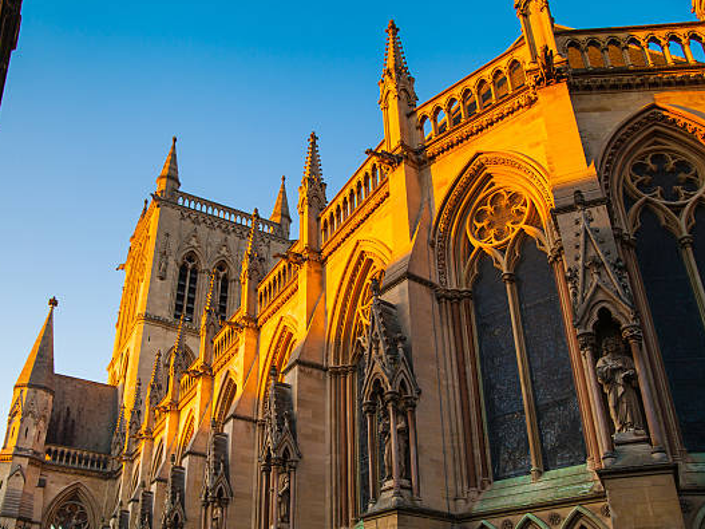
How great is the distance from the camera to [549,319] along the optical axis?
11302 millimetres

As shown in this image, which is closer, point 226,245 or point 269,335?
point 269,335

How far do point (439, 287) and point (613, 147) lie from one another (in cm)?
397

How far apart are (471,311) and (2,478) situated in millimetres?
31057

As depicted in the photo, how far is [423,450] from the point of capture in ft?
35.9

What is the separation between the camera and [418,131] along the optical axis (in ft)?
49.4

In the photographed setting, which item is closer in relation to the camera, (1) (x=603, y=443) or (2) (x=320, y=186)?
(1) (x=603, y=443)

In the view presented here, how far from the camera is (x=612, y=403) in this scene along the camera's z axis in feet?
28.3

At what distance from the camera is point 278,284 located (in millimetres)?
20499

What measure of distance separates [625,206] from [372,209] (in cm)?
616

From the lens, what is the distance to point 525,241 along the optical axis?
40.1 ft

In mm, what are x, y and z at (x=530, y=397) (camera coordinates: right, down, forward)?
(2934, 2184, 10973)

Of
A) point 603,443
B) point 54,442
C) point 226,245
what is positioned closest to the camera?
point 603,443

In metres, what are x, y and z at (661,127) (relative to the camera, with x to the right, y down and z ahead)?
(5.38, -2.38, 11.58)

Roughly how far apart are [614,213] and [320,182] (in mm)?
10421

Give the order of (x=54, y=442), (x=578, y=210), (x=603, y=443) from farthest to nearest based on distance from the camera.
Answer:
(x=54, y=442) > (x=578, y=210) > (x=603, y=443)

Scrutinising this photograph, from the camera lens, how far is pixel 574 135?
11.3 metres

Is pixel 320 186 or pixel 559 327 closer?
pixel 559 327

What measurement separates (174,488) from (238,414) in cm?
473

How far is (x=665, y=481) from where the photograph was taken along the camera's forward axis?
7888 millimetres

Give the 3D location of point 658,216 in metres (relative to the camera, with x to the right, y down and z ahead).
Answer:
(5.12, -0.81, 11.12)

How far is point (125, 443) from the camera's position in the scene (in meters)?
38.3

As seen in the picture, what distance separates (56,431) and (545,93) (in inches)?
1531
